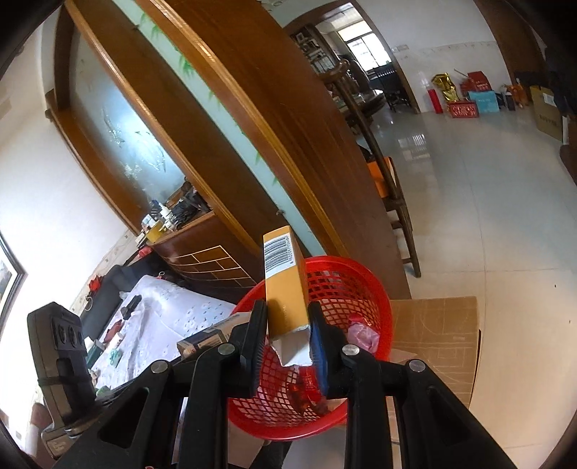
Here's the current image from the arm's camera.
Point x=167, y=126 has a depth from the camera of 40.4 cm.
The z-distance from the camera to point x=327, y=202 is 38.9 cm.
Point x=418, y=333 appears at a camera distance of 29.9 cm.
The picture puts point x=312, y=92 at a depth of 38.2 cm.
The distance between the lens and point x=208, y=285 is 101.1 cm.
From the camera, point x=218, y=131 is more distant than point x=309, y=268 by 21.7 cm.
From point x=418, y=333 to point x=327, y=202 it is 28.1 cm.
